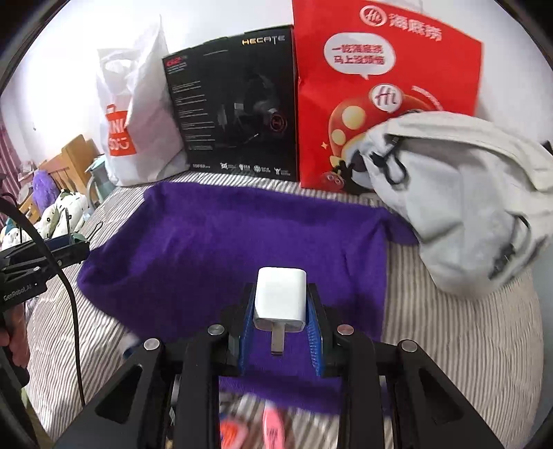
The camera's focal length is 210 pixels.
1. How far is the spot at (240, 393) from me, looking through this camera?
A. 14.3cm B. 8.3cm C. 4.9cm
A
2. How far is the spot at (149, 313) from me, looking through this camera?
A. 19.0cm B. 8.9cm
A
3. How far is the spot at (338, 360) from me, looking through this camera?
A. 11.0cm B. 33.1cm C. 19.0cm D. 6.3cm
D
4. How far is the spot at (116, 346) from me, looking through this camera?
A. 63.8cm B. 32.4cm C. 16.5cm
C
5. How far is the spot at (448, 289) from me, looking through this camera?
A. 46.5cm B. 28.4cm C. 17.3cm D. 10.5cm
C
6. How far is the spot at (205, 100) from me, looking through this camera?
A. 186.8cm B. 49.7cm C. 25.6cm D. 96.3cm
C
